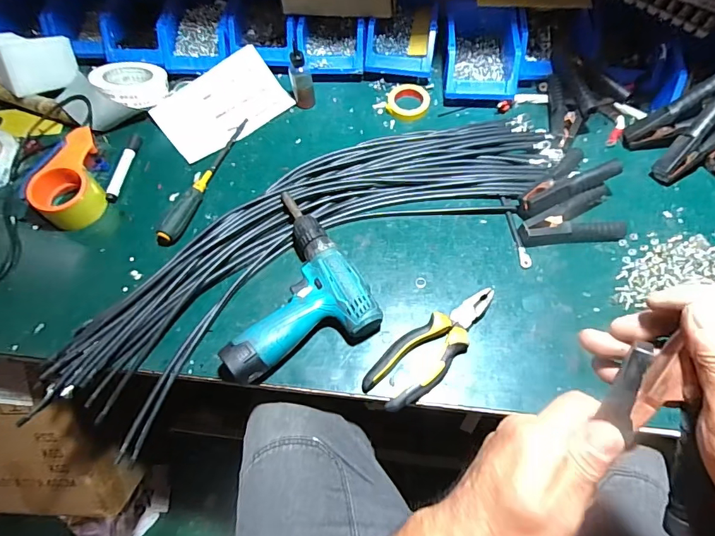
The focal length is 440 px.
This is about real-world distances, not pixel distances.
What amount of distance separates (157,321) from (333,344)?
23.6 cm

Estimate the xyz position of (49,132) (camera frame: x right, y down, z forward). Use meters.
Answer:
(-0.553, -0.243, 0.785)

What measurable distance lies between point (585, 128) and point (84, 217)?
808 millimetres

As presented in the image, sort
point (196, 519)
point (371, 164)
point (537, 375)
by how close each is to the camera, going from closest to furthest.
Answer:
1. point (537, 375)
2. point (371, 164)
3. point (196, 519)

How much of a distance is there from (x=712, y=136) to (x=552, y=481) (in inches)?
25.25

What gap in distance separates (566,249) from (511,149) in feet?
0.600

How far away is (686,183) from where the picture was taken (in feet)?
2.124

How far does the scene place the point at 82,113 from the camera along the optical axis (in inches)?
29.45

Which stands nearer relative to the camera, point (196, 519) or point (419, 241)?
point (419, 241)

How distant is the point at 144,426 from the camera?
526 mm

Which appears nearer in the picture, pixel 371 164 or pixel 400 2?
pixel 371 164

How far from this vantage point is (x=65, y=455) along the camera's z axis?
0.720m

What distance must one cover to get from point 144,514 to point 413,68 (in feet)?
3.960

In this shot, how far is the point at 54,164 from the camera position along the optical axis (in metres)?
0.637

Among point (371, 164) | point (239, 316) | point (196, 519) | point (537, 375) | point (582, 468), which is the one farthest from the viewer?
point (196, 519)

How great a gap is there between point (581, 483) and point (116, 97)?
0.824m

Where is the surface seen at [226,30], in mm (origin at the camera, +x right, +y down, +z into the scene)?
(-227, -413, 759)

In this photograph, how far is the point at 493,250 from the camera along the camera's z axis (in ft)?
2.027

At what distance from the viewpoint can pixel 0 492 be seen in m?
0.752

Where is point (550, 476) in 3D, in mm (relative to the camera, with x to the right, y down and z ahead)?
(115, 124, 261)

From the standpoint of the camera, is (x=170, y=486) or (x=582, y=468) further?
(x=170, y=486)

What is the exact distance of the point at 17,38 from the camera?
2.450 ft

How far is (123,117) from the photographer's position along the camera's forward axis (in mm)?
746
